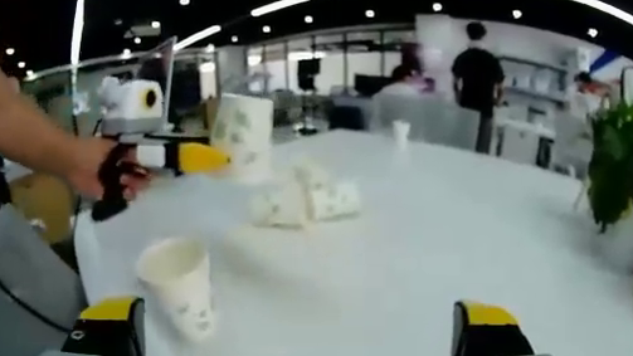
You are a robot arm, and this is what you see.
How long is the white paper cup @ (330, 201) at its longest point in cm?
Answer: 8.8 cm.
What's the depth of the white paper cup @ (330, 201) in this frame in cm?
Answer: 45.0 cm.
For a 10 cm opening, is the white paper cup @ (330, 201) narrow enough?
Answer: Yes.
